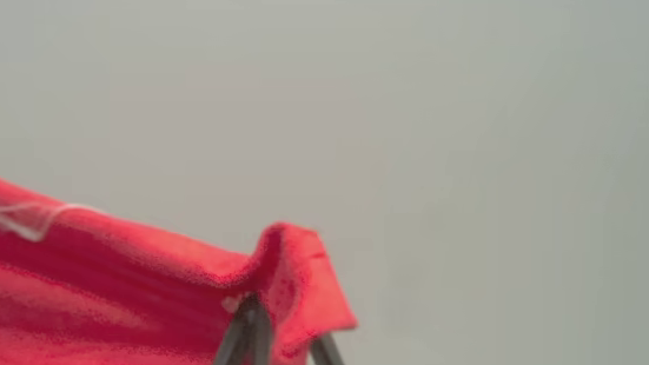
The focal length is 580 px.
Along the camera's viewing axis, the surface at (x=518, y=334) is 39 cm out.
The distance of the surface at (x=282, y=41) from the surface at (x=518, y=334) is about 24 cm.
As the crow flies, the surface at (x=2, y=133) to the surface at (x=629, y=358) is 46 cm.
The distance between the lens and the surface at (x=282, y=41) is 36 cm.
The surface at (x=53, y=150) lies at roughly 40 cm from the camera.
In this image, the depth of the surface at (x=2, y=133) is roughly 40 cm.
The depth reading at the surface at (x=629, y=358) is 38 cm.
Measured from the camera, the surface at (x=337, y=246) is 39 cm away.
